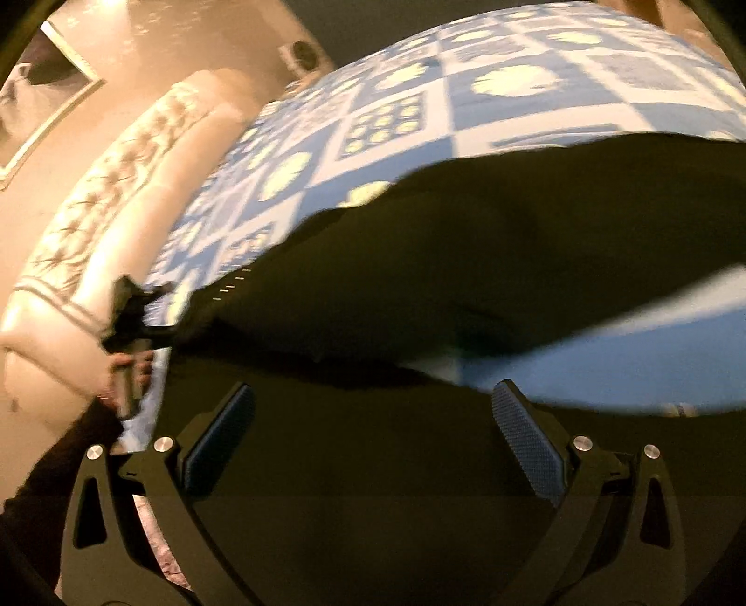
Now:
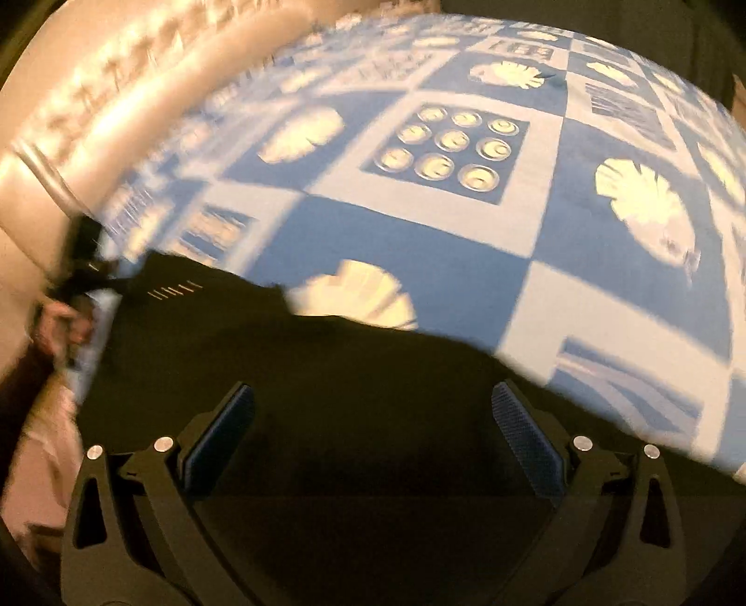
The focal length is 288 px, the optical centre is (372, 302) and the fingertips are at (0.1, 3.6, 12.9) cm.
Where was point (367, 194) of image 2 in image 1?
[346, 166]
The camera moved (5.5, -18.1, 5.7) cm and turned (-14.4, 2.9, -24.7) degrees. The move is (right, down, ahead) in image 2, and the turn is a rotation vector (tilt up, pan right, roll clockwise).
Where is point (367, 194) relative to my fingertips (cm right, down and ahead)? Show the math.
Match in image 1: (346, 166)
Lens distortion: too large to triangulate
Depth by eye ≈ 26.7 cm
Right of the camera ≈ -0.5 cm
Down from the camera ≈ -10.5 cm
From the fingertips = (right, down, depth) - fingertips = (-0.5, -10.5, 26.7) - (0.1, 3.6, 12.9) = (-0.6, -14.1, 13.8) cm
Between the fingers? no
